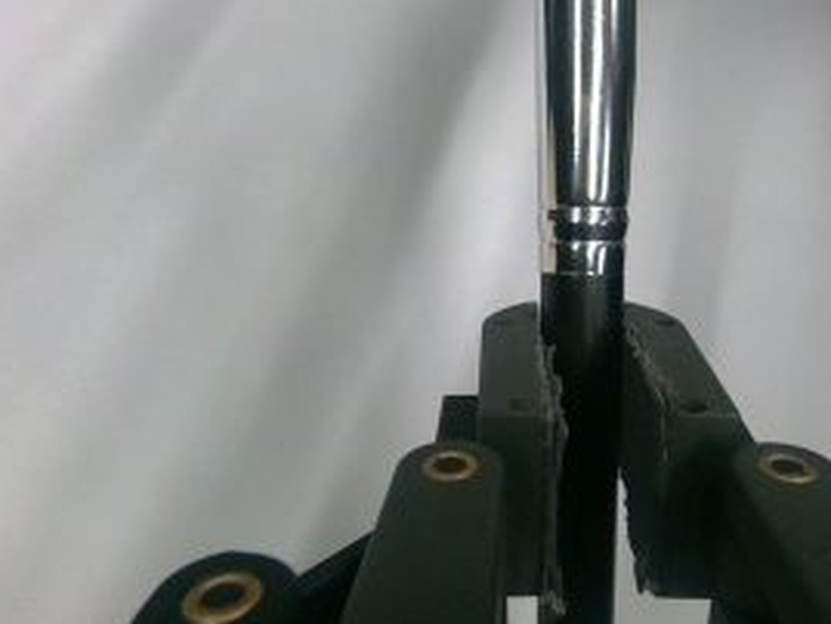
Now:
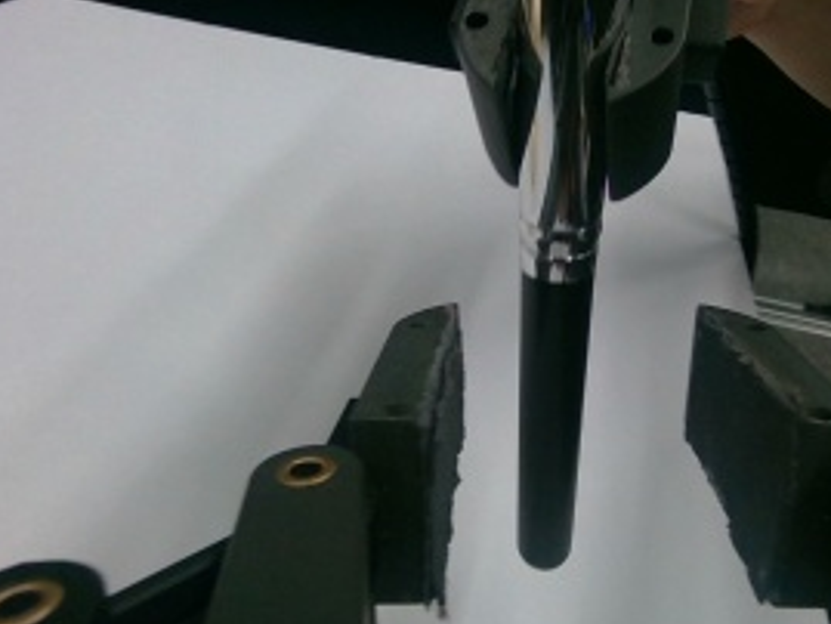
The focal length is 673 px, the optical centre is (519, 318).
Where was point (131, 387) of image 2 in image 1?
[82, 171]
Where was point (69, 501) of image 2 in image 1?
[21, 312]
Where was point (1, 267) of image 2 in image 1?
out of view
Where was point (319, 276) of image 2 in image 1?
[306, 20]
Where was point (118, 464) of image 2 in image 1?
[74, 268]
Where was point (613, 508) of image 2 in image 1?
hidden
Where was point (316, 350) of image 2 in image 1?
[302, 123]
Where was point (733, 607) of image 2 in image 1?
hidden
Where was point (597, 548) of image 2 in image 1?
hidden
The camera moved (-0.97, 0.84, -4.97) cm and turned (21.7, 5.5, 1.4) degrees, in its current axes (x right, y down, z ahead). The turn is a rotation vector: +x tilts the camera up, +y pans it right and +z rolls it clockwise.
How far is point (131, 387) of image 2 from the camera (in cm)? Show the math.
In image 1: (82, 171)
Lens distortion: small
Corrected for the turn = (82, 171) rotated by (-21.7, -5.5, -1.4) degrees = (-13, 440)
Parallax in x = -13 - 131 = -144 px
Pixels from centre = -13 - 519 = -532 px
Depth = (focal length * move right - pixels from centre * move ahead) / parallax = (673 * (-0.97) - (-532) * (-4.97)) / (-144) = (-652.81 - 2644.04) / (-144) = -3296.85 / (-144) = 22.9 cm
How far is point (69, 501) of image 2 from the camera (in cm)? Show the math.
In image 1: (21, 312)
Lens distortion: small
Corrected for the turn = (21, 312) rotated by (-21.7, -5.5, -1.4) degrees = (-131, 606)
Parallax in x = -131 - 69 = -200 px
Pixels from centre = -131 - 519 = -650 px
Depth = (focal length * move right - pixels from centre * move ahead) / parallax = (673 * (-0.97) - (-650) * (-4.97)) / (-200) = (-652.81 - 3230.5) / (-200) = -3883.31 / (-200) = 19.4 cm
